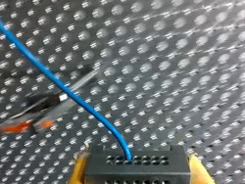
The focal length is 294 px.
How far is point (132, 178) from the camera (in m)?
0.121
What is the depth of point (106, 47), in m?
0.311
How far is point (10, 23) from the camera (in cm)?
31.6
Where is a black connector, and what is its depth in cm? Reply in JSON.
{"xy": [137, 169], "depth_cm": 12.2}
